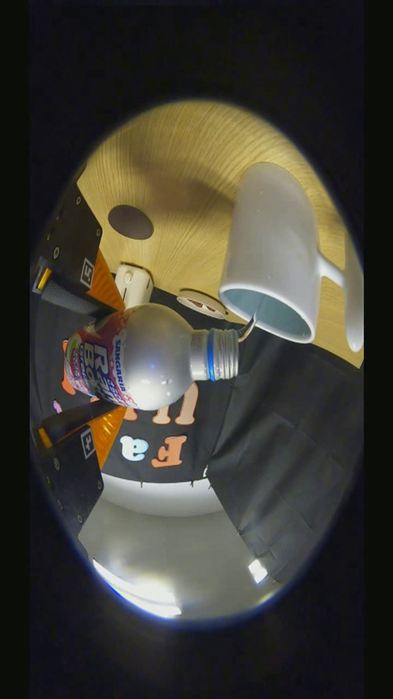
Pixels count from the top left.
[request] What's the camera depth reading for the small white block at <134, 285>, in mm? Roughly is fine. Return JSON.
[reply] {"value_mm": 429}
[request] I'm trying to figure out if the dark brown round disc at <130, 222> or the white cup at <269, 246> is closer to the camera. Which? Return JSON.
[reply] {"value": "white cup"}
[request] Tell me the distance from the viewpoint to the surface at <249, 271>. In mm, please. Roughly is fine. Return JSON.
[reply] {"value_mm": 80}
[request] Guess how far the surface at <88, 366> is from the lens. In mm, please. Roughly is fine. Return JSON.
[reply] {"value_mm": 98}
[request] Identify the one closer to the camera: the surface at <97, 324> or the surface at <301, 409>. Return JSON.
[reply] {"value": "surface at <97, 324>"}
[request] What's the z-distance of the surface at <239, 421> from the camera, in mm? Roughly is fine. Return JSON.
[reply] {"value_mm": 882}
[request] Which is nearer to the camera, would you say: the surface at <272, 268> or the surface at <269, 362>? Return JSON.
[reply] {"value": "surface at <272, 268>"}
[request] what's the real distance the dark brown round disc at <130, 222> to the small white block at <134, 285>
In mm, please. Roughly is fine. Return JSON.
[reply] {"value_mm": 242}
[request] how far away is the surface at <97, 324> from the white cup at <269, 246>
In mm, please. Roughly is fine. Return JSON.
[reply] {"value_mm": 133}
